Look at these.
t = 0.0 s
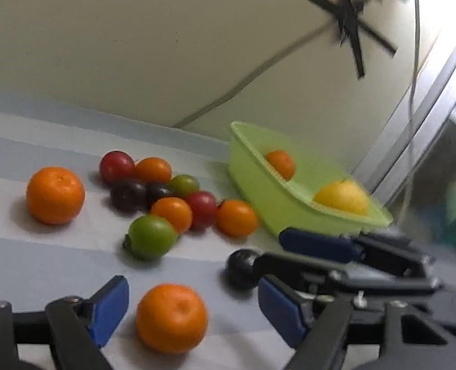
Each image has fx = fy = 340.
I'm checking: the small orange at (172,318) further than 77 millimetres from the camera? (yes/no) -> Yes
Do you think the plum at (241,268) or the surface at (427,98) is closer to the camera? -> plum at (241,268)
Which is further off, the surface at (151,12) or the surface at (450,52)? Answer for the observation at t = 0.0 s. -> surface at (450,52)
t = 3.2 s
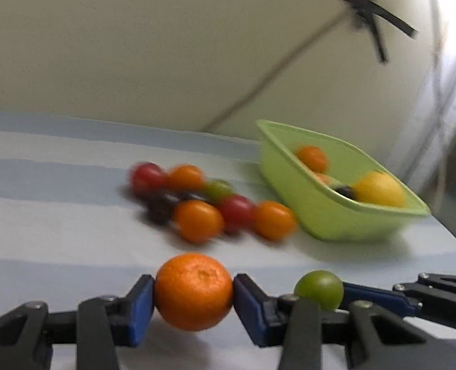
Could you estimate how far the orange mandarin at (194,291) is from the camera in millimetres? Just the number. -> 125
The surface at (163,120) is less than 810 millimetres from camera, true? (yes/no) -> Yes
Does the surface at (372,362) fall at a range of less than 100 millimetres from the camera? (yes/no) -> Yes
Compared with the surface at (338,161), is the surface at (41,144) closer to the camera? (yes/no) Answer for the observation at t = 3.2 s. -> Yes
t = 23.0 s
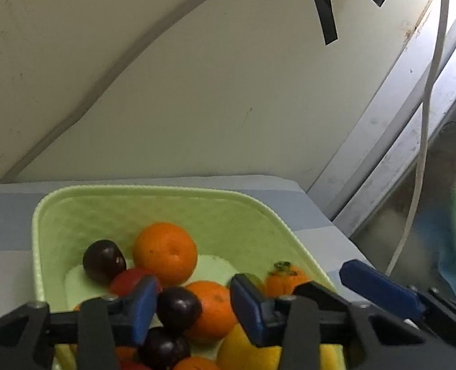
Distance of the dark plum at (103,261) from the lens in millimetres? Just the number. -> 178
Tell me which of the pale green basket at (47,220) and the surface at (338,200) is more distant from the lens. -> surface at (338,200)
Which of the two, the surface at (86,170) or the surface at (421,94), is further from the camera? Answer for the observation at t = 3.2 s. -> surface at (421,94)
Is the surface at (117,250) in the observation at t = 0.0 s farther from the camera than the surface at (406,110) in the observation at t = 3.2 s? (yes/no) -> No
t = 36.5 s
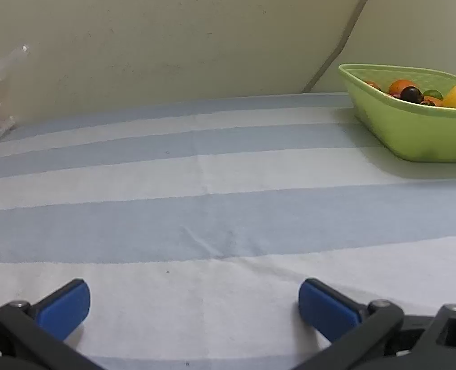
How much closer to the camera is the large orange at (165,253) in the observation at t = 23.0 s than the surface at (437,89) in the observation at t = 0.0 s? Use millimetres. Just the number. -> 403
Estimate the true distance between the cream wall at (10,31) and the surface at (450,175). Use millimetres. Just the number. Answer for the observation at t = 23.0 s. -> 545
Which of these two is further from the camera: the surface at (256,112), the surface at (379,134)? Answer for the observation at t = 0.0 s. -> surface at (379,134)
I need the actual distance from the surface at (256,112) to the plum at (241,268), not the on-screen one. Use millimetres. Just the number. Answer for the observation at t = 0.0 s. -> 338
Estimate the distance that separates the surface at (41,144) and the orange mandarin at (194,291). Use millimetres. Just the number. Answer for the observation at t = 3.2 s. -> 250
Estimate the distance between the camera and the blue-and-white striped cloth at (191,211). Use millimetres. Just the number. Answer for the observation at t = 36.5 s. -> 226
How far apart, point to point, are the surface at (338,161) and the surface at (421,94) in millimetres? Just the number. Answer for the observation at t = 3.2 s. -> 339
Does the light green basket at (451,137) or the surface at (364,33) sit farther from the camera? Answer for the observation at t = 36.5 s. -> surface at (364,33)
